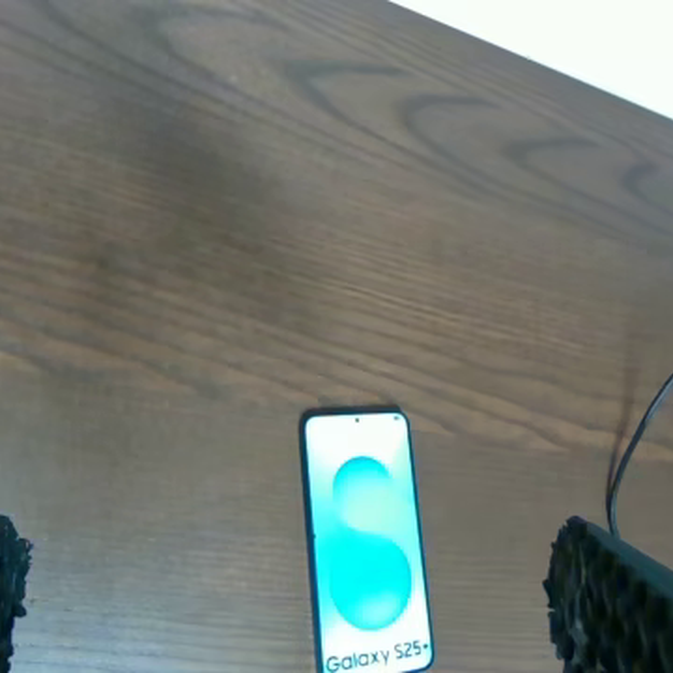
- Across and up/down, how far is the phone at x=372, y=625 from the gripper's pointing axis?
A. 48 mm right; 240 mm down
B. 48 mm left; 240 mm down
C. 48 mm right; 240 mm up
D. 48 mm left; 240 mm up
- A
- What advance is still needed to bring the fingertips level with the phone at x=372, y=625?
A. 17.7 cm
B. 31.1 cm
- A
